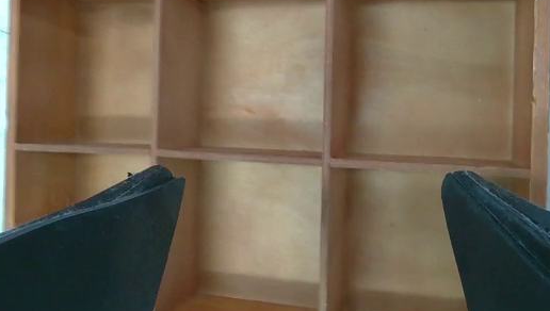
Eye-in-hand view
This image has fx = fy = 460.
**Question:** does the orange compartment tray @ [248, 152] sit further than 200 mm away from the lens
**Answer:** yep

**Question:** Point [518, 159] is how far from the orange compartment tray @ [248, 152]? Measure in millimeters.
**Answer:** 128 mm

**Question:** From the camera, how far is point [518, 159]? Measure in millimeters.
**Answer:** 197 mm

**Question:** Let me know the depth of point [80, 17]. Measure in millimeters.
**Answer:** 287 mm

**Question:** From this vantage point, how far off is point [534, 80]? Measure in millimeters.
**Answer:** 169 mm

